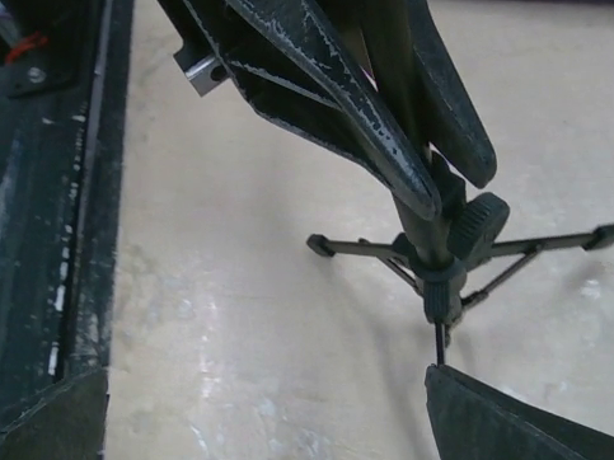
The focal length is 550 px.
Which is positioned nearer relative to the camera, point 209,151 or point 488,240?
point 488,240

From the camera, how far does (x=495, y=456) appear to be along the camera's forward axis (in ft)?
0.339

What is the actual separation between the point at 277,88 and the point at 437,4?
313 mm

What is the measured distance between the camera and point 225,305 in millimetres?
355

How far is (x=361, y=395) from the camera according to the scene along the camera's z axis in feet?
1.014

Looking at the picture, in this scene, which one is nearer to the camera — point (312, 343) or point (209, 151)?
point (312, 343)

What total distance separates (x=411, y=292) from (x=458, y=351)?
4.3cm

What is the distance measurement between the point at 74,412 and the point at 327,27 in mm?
105

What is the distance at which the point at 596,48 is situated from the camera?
0.389 m

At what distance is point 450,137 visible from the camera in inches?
5.54

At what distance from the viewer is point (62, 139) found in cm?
45.8

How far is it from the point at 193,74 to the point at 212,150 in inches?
9.32

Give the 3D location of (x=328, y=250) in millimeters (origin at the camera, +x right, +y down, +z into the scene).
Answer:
(13, 13, 352)

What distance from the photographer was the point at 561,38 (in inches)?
15.71

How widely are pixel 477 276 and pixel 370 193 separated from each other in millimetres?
89

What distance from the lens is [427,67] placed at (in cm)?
13.5

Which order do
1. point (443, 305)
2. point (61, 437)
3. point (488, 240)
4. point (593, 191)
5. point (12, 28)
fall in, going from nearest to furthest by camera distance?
1. point (61, 437)
2. point (488, 240)
3. point (443, 305)
4. point (593, 191)
5. point (12, 28)

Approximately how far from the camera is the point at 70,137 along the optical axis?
45.7 cm

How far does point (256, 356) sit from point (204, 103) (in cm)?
21.8

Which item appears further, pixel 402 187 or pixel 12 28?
pixel 12 28

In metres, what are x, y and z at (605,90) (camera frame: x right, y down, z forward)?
(0.194, -0.090, 0.371)

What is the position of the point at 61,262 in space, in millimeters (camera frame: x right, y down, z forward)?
(-181, 24, 396)

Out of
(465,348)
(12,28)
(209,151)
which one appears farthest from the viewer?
(12,28)
